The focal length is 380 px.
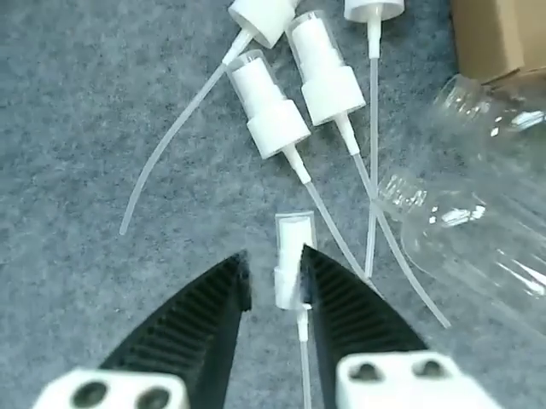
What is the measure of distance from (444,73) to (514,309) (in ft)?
0.350

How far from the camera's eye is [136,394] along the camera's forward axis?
7.2cm

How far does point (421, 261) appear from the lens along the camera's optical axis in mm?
171

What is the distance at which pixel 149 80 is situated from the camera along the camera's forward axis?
6.87 inches

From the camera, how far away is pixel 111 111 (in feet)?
0.586

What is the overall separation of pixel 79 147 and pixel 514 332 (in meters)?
0.216

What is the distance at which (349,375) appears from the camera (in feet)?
0.252

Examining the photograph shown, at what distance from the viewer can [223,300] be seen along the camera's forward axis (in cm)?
10.8

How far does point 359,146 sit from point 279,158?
0.036 m

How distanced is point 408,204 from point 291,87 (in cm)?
7.2

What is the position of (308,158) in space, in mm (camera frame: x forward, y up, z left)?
(172, 20, -16)

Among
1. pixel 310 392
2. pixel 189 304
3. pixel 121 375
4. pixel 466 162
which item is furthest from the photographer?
pixel 310 392

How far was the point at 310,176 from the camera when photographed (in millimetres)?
173

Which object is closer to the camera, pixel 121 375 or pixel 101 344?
pixel 121 375

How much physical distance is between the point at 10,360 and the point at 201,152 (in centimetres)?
15.5

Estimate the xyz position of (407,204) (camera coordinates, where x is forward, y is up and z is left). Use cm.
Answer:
(16.9, 0.0, -5.9)

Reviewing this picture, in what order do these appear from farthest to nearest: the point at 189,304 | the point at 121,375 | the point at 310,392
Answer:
the point at 310,392
the point at 189,304
the point at 121,375

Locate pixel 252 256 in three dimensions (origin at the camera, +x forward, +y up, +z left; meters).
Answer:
(0.181, -0.025, 0.009)

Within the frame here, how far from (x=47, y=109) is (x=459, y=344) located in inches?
8.63

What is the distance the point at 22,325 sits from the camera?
20.1cm

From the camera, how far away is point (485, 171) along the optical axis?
0.534 ft

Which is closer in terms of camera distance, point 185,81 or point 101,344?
point 185,81

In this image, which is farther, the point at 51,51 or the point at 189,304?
the point at 51,51
